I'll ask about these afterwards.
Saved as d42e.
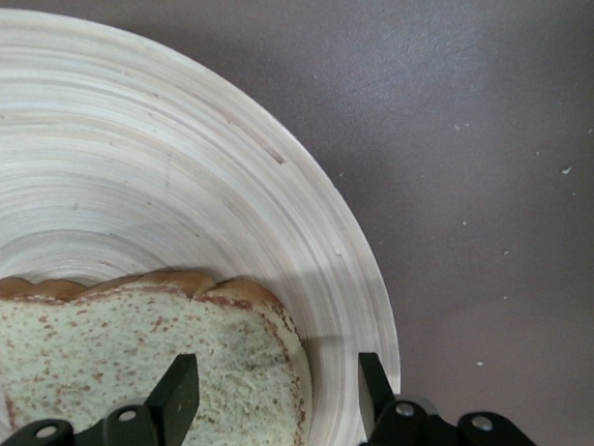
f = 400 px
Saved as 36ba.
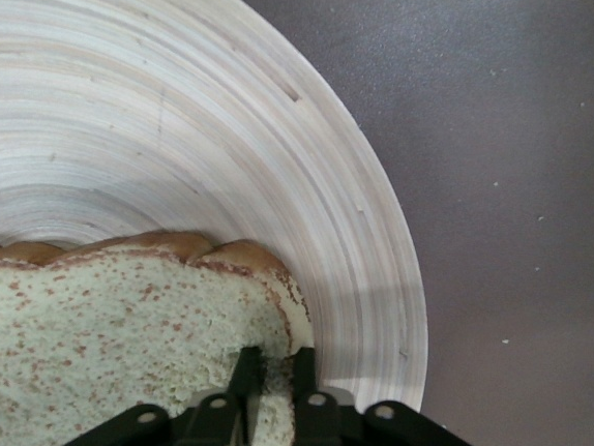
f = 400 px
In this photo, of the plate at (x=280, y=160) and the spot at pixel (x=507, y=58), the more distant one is the spot at pixel (x=507, y=58).
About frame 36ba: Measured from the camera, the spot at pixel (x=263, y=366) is 15.4 centimeters away.
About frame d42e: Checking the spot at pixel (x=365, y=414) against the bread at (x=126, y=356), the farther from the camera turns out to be the bread at (x=126, y=356).
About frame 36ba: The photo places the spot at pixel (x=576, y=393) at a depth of 20.3 centimeters.
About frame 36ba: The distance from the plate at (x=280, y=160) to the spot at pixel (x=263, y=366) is 7.9 centimeters.
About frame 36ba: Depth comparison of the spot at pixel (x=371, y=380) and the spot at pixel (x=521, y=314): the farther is the spot at pixel (x=521, y=314).
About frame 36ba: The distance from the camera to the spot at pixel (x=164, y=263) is 14.9 centimeters.
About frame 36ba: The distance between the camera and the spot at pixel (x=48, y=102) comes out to 14.4 centimeters.
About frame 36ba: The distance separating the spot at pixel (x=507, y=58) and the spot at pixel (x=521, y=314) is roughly 11.8 centimeters.
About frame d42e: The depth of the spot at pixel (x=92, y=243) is 19.0 centimeters.
